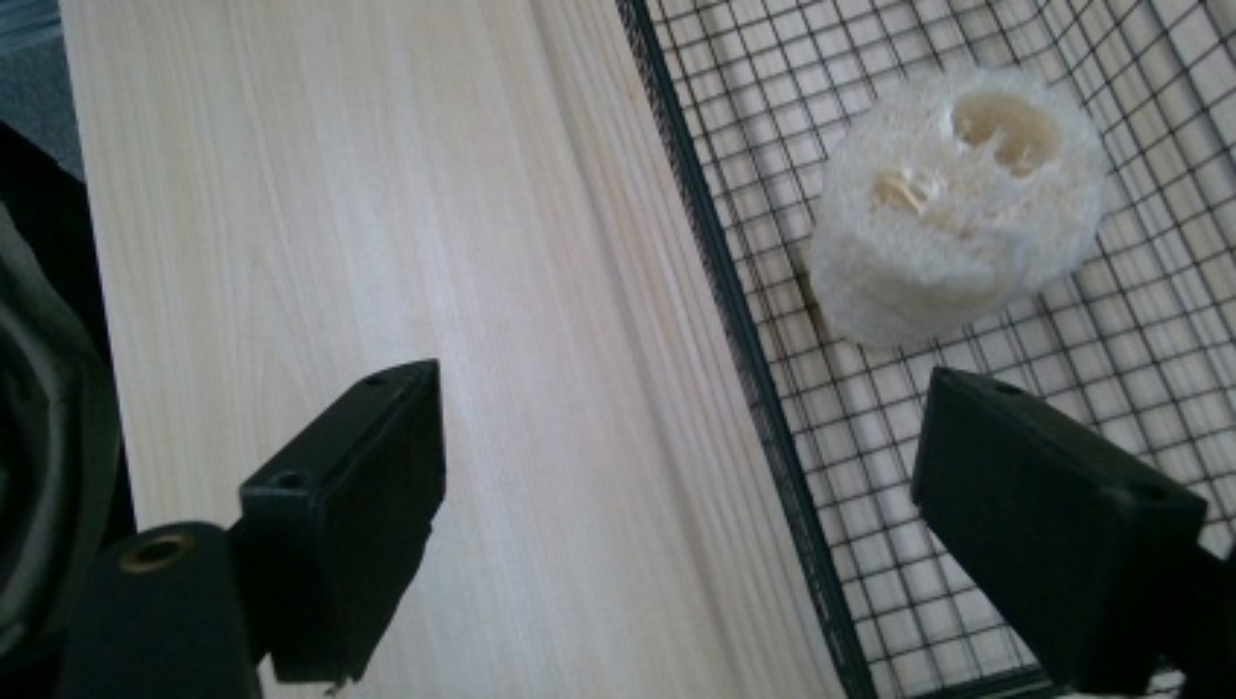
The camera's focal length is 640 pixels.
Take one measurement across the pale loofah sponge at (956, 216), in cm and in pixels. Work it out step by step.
True size: about 6.0 cm
Edges: (895, 94), (1002, 307)
Size in the image = sqrt((1002 - 895)^2 + (307 - 94)^2) = 238 px
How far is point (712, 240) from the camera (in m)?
0.155
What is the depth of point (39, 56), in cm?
102.1
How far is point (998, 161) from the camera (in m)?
0.153
